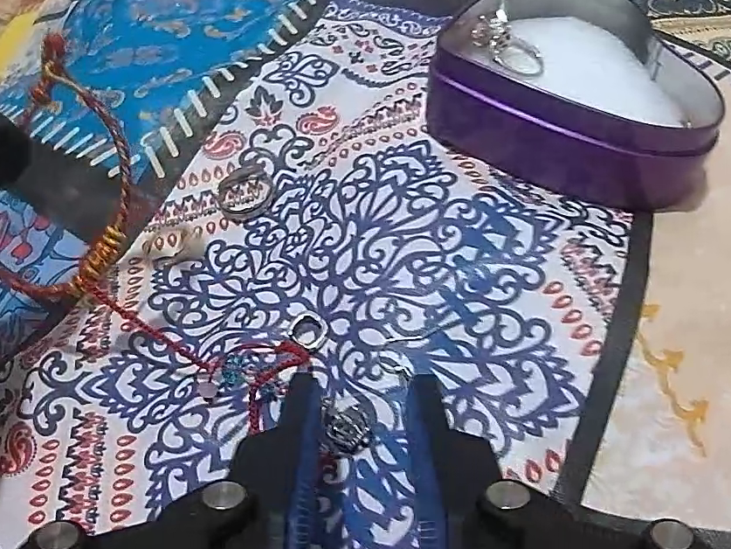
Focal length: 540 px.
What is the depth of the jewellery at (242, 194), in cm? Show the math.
Real size ~ 2.2 cm
Edges: (221, 209), (270, 177)
Size in the image = sqrt((270 - 221)**2 + (209 - 177)**2) = 59 px
Depth = focal length * real size / size in the image = 540 * 2.2 / 59 = 20.1 cm
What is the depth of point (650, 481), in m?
0.102
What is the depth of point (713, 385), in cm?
11.1
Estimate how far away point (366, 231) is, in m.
0.160
